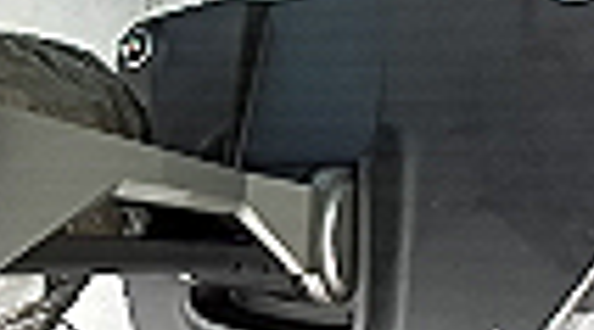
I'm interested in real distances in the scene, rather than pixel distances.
distance from the spot at (47, 86) to the spot at (563, 265): 44 centimetres
Euclidean distance the spot at (389, 97) to the spot at (467, 58): 8 centimetres
farther of the spot at (467, 58) and the spot at (47, 86): The spot at (467, 58)
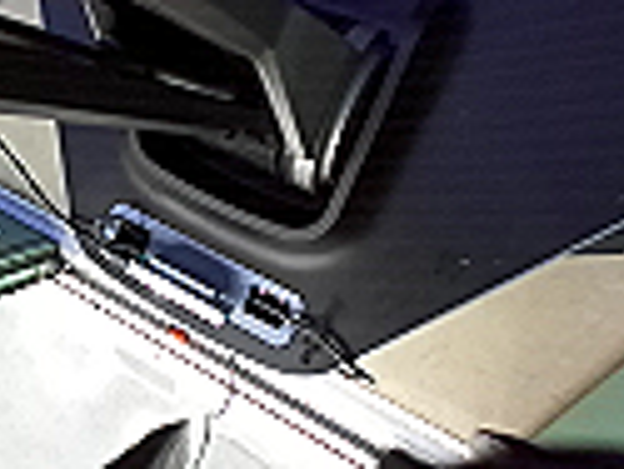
distance from the spot at (566, 301) to the spot at (207, 172): 52 centimetres
Euclidean distance the spot at (312, 316) to the spot at (486, 32): 27 centimetres
farther of the spot at (486, 32) and the spot at (247, 112): The spot at (486, 32)
